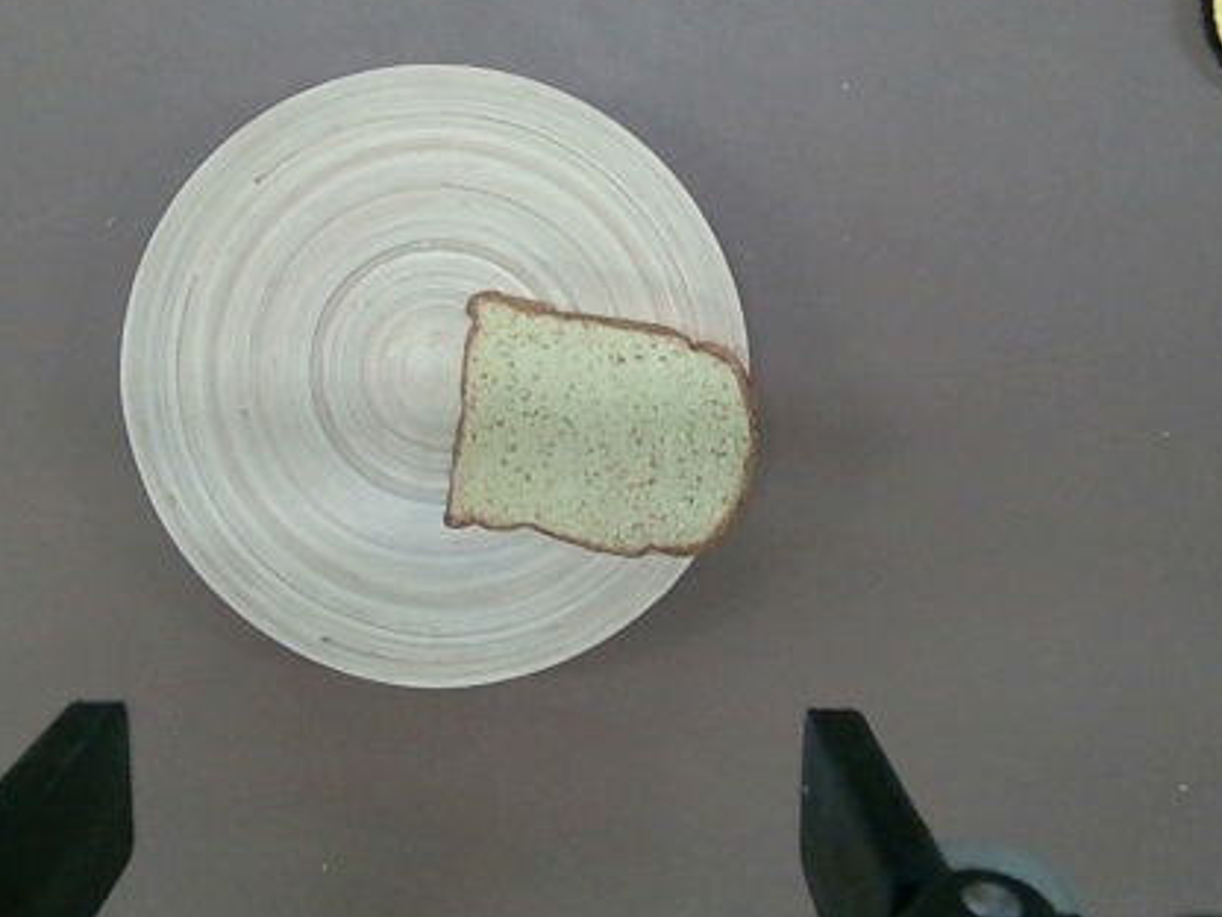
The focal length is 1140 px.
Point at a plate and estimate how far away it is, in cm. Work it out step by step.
Position in the image: (301, 377)
Opposite edges: (345, 670), (504, 74)
Size in the image = sqrt((504 - 345)^2 + (670 - 74)^2) = 617 px
Real size ≈ 30.5 cm
Distance = focal length * real size / size in the image = 1140 * 30.5 / 617 = 56.4 cm
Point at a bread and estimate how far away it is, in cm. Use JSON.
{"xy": [600, 433], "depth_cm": 53.8}
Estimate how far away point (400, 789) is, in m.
0.610
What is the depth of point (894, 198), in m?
0.570
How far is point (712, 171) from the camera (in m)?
0.571
